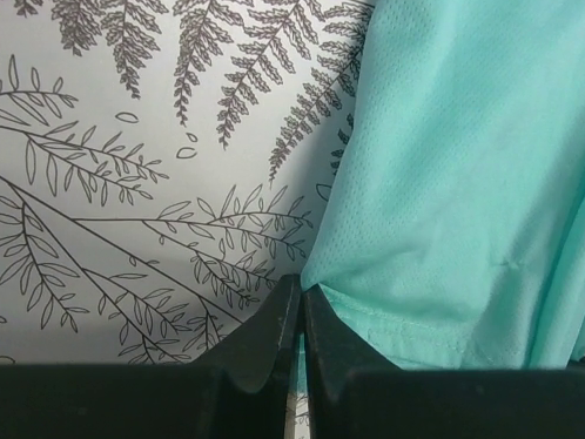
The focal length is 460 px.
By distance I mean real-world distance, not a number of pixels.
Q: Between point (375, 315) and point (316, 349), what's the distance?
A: 8.0 centimeters.
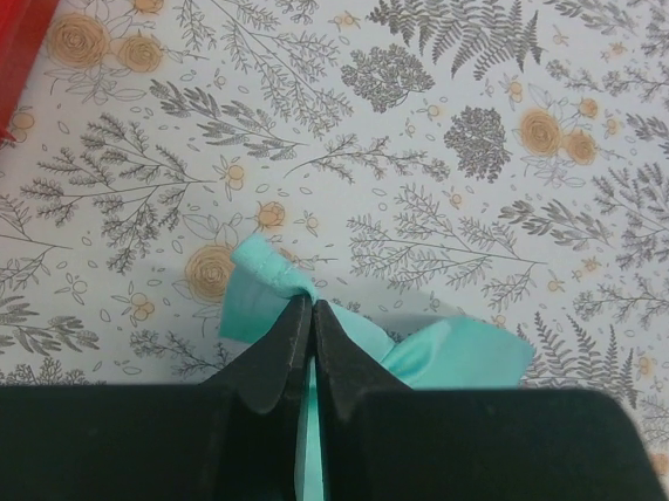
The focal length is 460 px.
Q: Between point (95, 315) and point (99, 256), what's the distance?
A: 3.7 centimeters.
